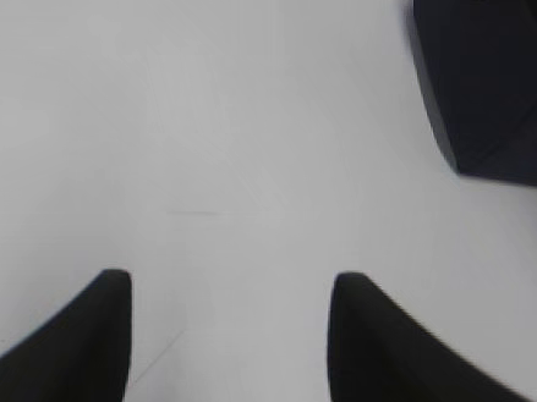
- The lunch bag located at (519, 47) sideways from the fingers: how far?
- 7.5 inches to the right
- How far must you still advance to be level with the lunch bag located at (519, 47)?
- 12.1 inches
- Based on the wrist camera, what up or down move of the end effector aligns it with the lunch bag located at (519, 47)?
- 0.2 inches up
